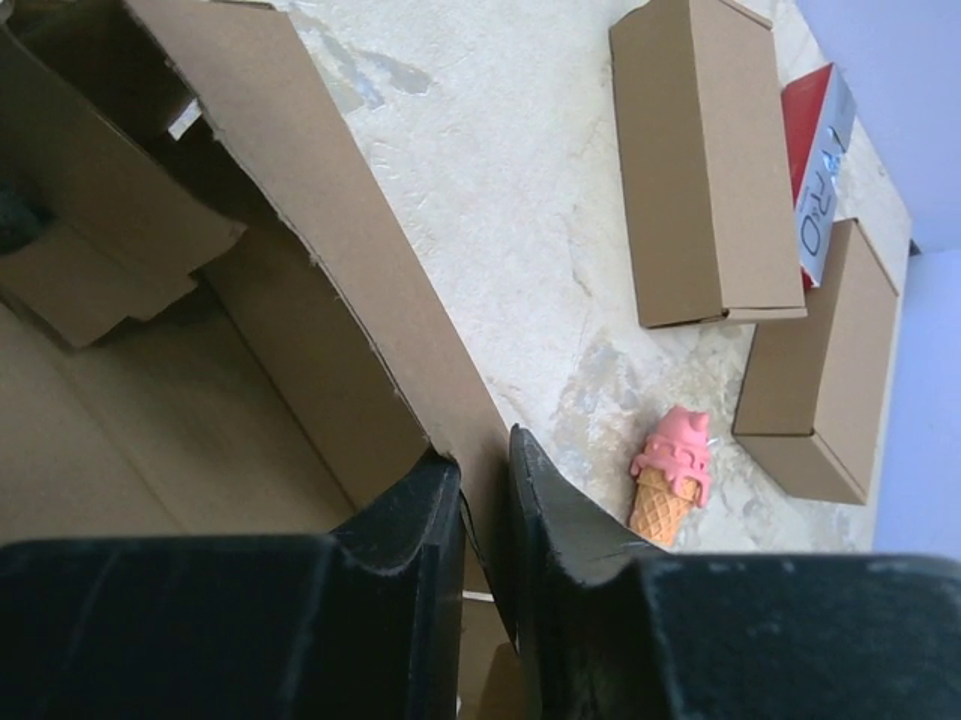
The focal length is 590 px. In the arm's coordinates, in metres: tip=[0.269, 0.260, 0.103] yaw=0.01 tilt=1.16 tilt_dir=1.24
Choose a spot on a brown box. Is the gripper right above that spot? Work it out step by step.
Brown box: at (292, 386)
Spot straight below the gripper: (486, 440)
Gap right in the picture ≈ -0.025 m
Gap up in the picture ≈ 0.020 m
Picture right, in the arm's axes = (cos(yaw), sin(yaw)) = (cos(0.01), sin(0.01)) = (1.000, 0.010)
Picture up, in the arm's axes = (-sin(yaw), cos(yaw)) = (-0.010, 1.000)
Move = gap right * picture right + gap up * picture up = -0.025 * (1.000, 0.010) + 0.020 * (-0.010, 1.000) = (-0.025, 0.020) m
New position = tip + move = (0.269, 0.260) + (-0.025, 0.020) = (0.244, 0.280) m
Distance to move = sqrt((-0.025)^2 + 0.020^2) = 0.032 m
Lined up (within 0.02 m)? 0.032 >= 0.02, so no
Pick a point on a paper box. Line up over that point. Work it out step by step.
Paper box: at (816, 101)
Spot straight below the gripper: (486, 440)
Gap right in the picture ≈ 0.337 m
Gap up in the picture ≈ 0.260 m
Picture right, in the arm's axes = (cos(yaw), sin(yaw)) = (cos(0.01), sin(0.01)) = (1.000, 0.010)
Picture up, in the arm's axes = (-sin(yaw), cos(yaw)) = (-0.010, 1.000)
Move = gap right * picture right + gap up * picture up = 0.337 * (1.000, 0.010) + 0.260 * (-0.010, 1.000) = (0.334, 0.263) m
New position = tip + move = (0.269, 0.260) + (0.334, 0.263) = (0.603, 0.523) m
Distance to move = sqrt(0.334^2 + 0.263^2) = 0.425 m
Already lined up (within 0.02 m)? 0.425 >= 0.02, so no
